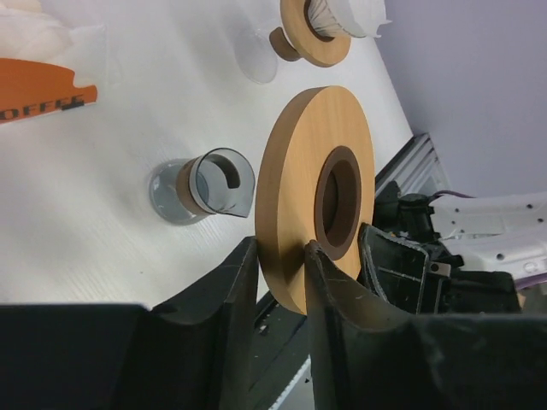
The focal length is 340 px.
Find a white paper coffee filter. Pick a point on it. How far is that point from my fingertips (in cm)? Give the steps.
Where the fingertips would meet: pixel (279, 248), depth ≈ 14.9 cm
White paper coffee filter: pixel (333, 17), depth ≈ 38.1 cm
Ahead = object depth - fingertip depth = 38.1 - 14.9 = 23.2 cm
Right of the fingertips ≈ 6.3 cm
Down from the fingertips ≈ -23.6 cm
Straight-line distance = √(ahead² + right² + down²) = √(23.2² + 6.3² + (-23.6)²) = 33.7 cm
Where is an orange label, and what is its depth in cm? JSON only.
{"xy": [35, 89], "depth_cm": 30.7}
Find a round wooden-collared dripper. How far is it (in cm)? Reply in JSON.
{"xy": [297, 42], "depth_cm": 41.5}
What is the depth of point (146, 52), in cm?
44.0
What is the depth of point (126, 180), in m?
0.415
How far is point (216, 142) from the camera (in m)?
0.496
